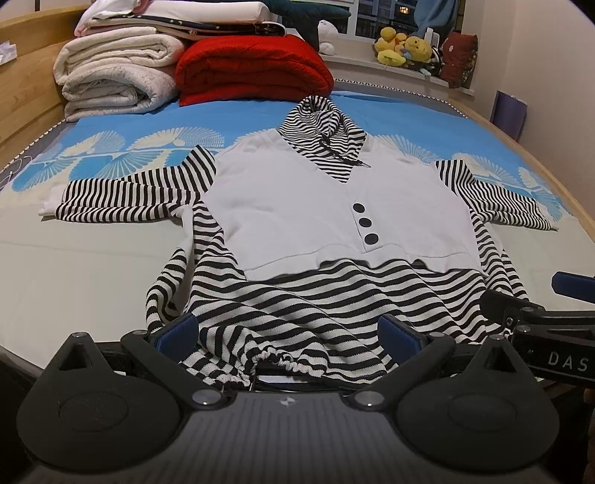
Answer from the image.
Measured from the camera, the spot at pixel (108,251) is 0.361 m away.
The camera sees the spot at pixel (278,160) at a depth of 0.554 m.
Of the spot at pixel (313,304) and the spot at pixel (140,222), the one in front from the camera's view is the spot at pixel (313,304).
